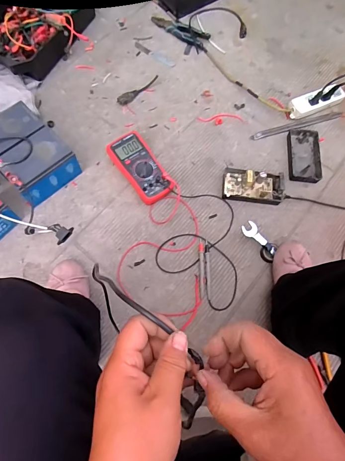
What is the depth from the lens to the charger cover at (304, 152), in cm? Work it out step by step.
Edges: (302, 128), (306, 182)
True size across the view: about 14.6 cm
Apparent size = sqrt((306 - 302)^2 + (182 - 128)^2) = 54 px
Focal length: about 310 px
Distance = focal length * true size / apparent size = 310 * 14.6 / 54 = 83.8 cm
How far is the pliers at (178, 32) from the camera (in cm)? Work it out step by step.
Edges: (151, 17), (208, 40)
True size across the view: about 19.7 cm
Apparent size = sqrt((208 - 151)^2 + (40 - 17)^2) = 61 px
Distance = focal length * true size / apparent size = 310 * 19.7 / 61 = 100.1 cm
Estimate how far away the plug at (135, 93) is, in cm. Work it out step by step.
Edges: (116, 100), (157, 78)
True size across the view: about 13.5 cm
Apparent size = sqrt((157 - 116)^2 + (100 - 78)^2) = 47 px
Distance = focal length * true size / apparent size = 310 * 13.5 / 47 = 89.0 cm
